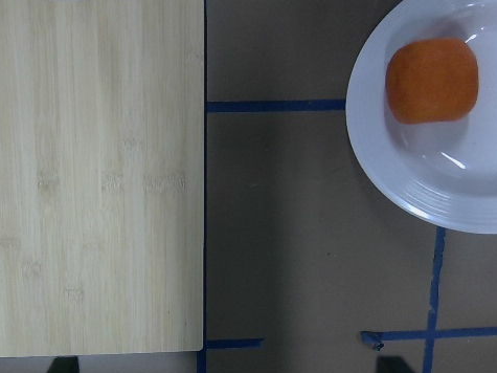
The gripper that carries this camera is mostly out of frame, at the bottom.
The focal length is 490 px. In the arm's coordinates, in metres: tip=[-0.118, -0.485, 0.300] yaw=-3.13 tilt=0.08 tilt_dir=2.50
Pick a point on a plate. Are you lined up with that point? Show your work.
Plate: pixel (449, 172)
Where the gripper would land: (181, 205)
Gap right in the picture ≈ 0.261 m
Gap up in the picture ≈ 0.024 m
Picture right, in the arm's axes = (cos(yaw), sin(yaw)) = (cos(-3.13), sin(-3.13)) = (-1.000, -0.012)
Picture up, in the arm's axes = (-sin(yaw), cos(yaw)) = (0.012, -1.000)
Move = gap right · picture right + gap up · picture up = 0.261 · (-1.000, -0.012) + 0.024 · (0.012, -1.000) = (-0.261, -0.027) m
Goal = tip + move = (-0.118, -0.485) + (-0.261, -0.027) = (-0.379, -0.512) m
Length of the move = √((-0.261)² + (-0.027)²) = 0.262 m
Lined up (within 0.02 m)? 0.262 ≥ 0.02, so no
